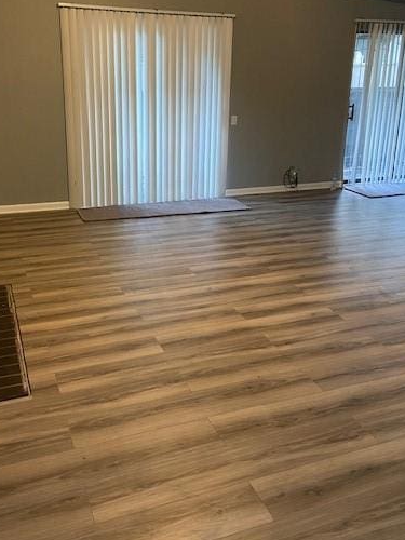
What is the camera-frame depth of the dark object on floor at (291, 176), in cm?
669.5
